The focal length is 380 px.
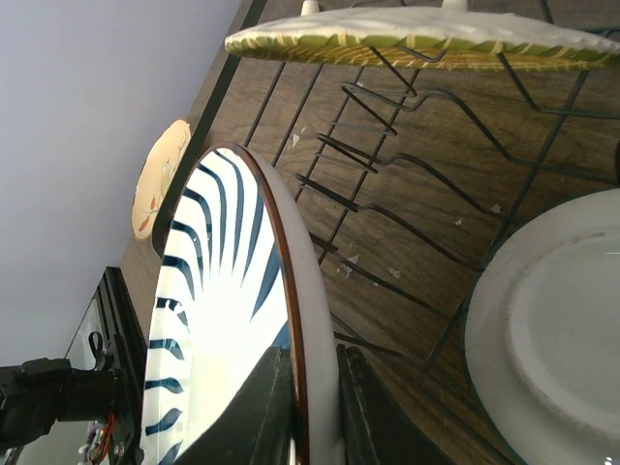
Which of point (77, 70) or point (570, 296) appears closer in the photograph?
point (570, 296)

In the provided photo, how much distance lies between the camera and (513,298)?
119 millimetres

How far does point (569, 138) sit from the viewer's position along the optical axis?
200 mm

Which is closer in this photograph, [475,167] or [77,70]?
[475,167]

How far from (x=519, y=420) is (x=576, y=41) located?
0.118 m

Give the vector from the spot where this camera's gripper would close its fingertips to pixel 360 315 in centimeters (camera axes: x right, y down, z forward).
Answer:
(3.5, 2.4, 17.1)

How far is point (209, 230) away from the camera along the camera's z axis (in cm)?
19.0

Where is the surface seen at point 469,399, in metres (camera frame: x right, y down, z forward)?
(0.085, 0.088, 0.197)

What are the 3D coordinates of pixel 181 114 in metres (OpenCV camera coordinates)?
(-0.240, -0.223, 0.715)

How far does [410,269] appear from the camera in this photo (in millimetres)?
248

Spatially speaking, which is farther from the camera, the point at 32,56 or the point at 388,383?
the point at 32,56

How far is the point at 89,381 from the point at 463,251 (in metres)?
0.486

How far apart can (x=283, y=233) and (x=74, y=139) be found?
0.698 metres

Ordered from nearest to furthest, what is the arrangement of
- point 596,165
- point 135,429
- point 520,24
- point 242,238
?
point 520,24 < point 242,238 < point 596,165 < point 135,429

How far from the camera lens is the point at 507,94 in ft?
0.764

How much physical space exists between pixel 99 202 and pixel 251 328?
66.1cm

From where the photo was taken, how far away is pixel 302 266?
8.3 cm

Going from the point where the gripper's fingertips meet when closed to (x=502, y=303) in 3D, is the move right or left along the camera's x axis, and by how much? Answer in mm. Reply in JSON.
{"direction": "right", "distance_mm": 63}

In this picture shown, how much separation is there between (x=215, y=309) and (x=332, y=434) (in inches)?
5.05

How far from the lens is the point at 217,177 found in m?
0.169

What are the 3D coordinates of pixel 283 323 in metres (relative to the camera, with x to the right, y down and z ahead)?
(-0.009, 0.032, 0.134)

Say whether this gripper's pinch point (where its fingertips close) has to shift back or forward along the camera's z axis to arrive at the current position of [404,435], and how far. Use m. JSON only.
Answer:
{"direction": "back", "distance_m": 0.041}

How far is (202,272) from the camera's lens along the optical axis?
0.651 feet

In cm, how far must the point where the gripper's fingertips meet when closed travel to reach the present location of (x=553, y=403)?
6.8

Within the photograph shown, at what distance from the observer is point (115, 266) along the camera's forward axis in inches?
29.93

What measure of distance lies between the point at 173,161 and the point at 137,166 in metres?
0.144

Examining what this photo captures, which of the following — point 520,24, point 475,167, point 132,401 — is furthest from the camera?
point 132,401
